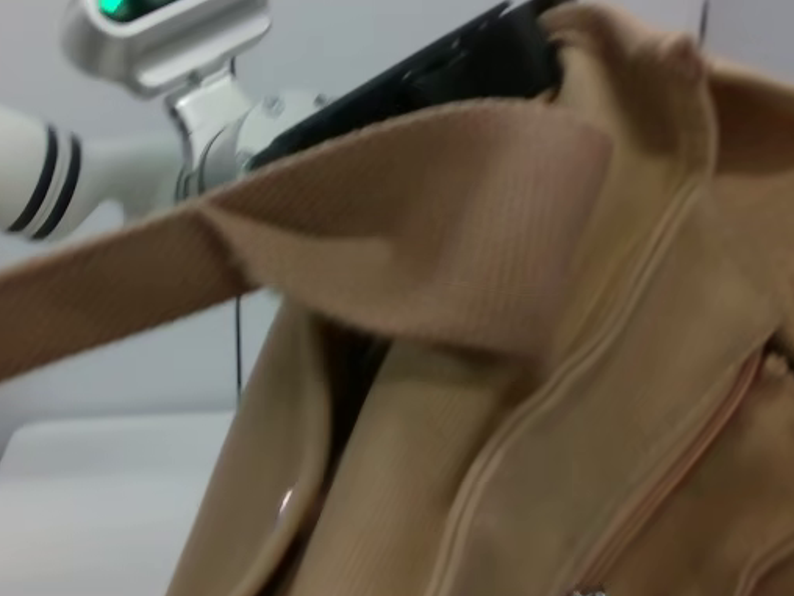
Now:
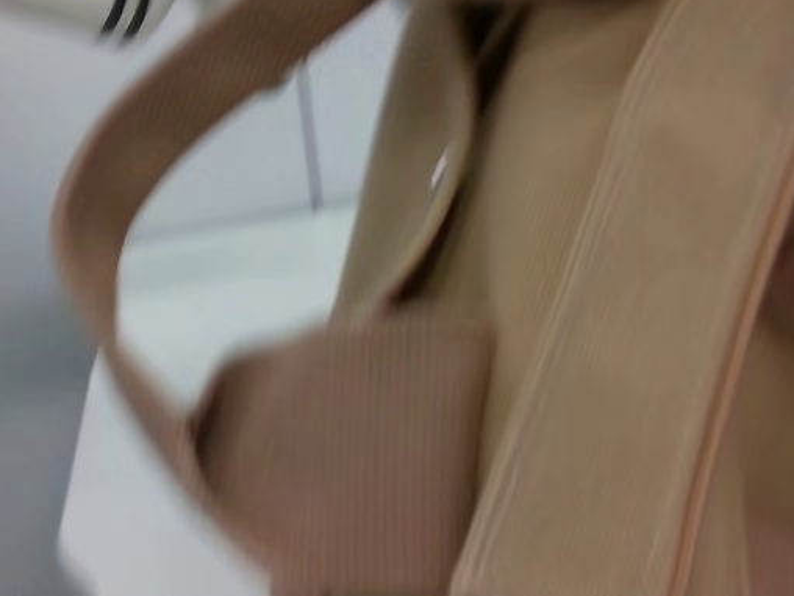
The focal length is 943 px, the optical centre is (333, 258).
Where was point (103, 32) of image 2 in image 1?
out of view
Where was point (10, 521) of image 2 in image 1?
out of view
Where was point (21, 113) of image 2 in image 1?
out of view
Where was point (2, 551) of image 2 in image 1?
out of view
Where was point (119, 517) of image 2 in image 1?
out of view
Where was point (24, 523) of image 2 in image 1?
out of view
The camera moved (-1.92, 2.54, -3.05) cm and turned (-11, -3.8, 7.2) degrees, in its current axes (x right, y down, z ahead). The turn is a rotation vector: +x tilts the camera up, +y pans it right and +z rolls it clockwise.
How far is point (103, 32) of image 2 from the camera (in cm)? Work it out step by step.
Same point in image 1: out of view, so can't triangulate
Depth ≈ 47.5 cm
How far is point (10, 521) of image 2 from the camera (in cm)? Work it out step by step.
Same point in image 1: out of view, so can't triangulate
Depth ≈ 95.9 cm
